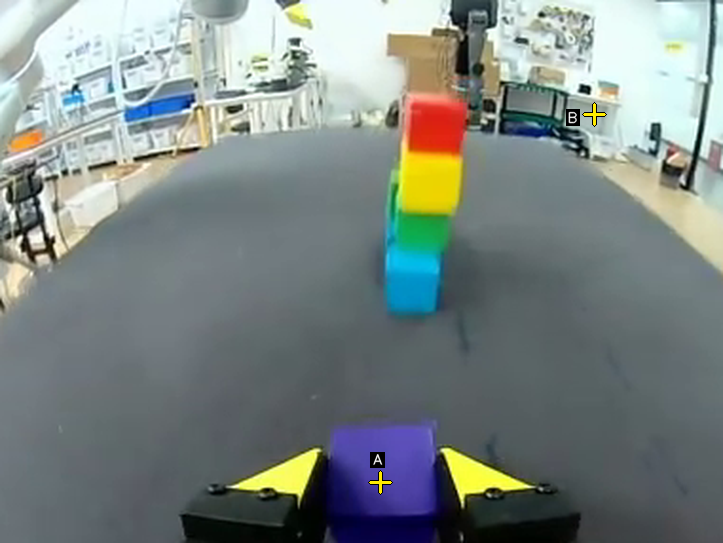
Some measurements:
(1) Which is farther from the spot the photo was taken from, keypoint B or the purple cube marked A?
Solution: Keypoint B
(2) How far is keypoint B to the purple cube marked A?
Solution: 4903 millimeters
